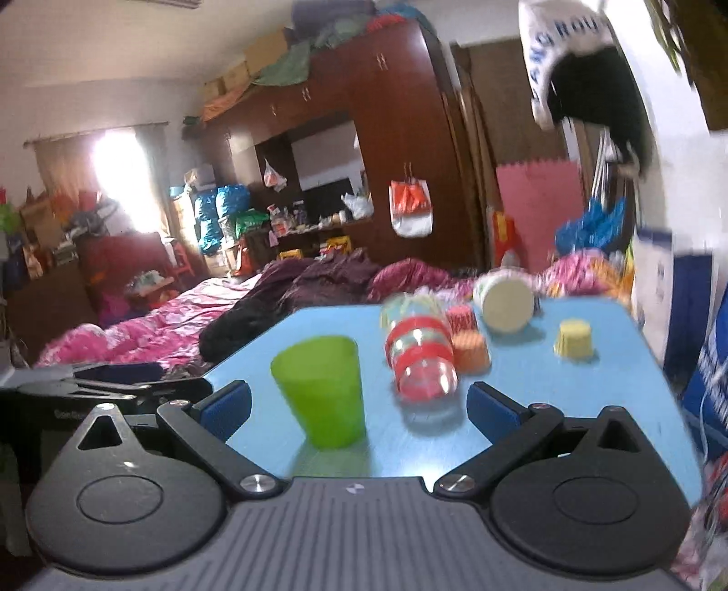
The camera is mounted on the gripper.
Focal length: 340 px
Please give distance of the surface at (x=390, y=239) from the surface at (x=249, y=168). Answer in feet.
=> ~5.7 feet
Let me know the depth of the surface at (x=249, y=168). Answer in feet.
=> ~10.6 feet
Depth-wise, the surface at (x=238, y=87) or the surface at (x=575, y=209): which comes first?
=> The surface at (x=575, y=209)
Camera-to-surface at (x=523, y=199) range (feet)?
=> ~8.1 feet
Find the distance between the surface at (x=179, y=223) and the camera. Answer in feet.
=> ~11.1 feet
Guess how far the surface at (x=228, y=93) is from the lens. Answer in feet.
=> ~9.7 feet
